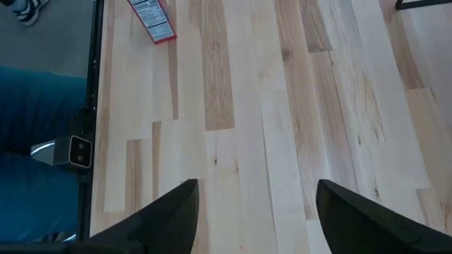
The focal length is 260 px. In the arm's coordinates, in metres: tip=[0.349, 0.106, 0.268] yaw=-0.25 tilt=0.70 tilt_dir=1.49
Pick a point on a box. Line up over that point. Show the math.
Box: pixel (157, 16)
Spot straight below the gripper: (269, 222)
Offset right in the image ≈ -0.162 m
Offset up in the image ≈ 0.307 m
Image right, in the arm's axes = (cos(yaw), sin(yaw)) = (cos(-0.25), sin(-0.25)) = (0.969, -0.247)
Image up, in the arm's axes = (-sin(yaw), cos(yaw)) = (0.247, 0.969)
Move = offset right * image right + offset up * image up = -0.162 * (0.969, -0.247) + 0.307 * (0.247, 0.969) = (-0.081, 0.337) m
Target = tip + move = (0.349, 0.106) + (-0.081, 0.337) = (0.268, 0.443) m
Distance to move = sqrt((-0.081)^2 + 0.337^2) = 0.347 m
Lined up before moving (within 0.02 m)? 0.347 >= 0.02, so no
